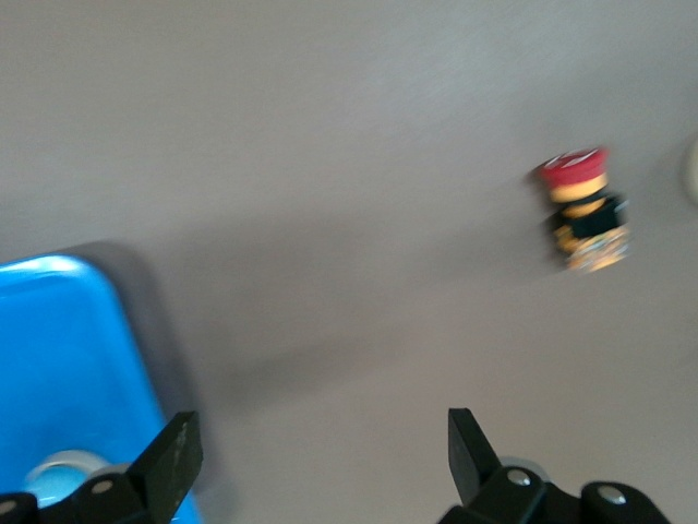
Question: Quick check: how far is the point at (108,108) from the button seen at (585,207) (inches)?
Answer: 12.7 in

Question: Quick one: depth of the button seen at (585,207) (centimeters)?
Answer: 27.5 cm

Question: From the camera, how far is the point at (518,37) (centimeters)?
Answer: 27.6 cm

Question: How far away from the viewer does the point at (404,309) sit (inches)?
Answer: 12.5 in

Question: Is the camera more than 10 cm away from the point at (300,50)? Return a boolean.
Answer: True

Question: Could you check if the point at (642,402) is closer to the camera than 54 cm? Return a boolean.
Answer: True

